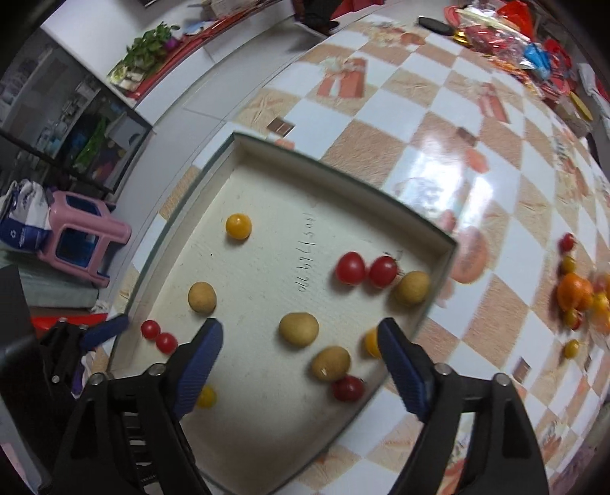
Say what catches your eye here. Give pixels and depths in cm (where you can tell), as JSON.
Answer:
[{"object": "shallow white tray", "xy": [343, 178], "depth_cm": 16.1}, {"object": "pink stool", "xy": [79, 236]}]

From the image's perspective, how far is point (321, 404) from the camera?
16.0cm

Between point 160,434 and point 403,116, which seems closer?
point 160,434

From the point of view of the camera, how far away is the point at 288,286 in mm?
180

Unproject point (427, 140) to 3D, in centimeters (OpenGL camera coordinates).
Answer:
(12.6, 11.8, -18.4)

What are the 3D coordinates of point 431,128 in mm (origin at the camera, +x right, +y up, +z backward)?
(136, 136, -185)

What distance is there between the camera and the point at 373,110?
0.200 meters

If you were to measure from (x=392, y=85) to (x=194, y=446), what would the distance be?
1.509ft

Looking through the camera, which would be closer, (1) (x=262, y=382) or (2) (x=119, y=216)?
(1) (x=262, y=382)

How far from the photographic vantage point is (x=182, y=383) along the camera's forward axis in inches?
2.71

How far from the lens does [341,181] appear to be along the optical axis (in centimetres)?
16.5

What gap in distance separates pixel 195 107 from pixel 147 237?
1254mm

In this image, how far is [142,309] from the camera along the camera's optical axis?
19.2cm

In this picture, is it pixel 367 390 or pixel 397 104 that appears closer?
pixel 367 390

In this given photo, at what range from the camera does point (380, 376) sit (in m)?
0.139

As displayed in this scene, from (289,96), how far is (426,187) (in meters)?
0.177

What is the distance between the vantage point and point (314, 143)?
0.204m

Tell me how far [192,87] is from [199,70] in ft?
0.381
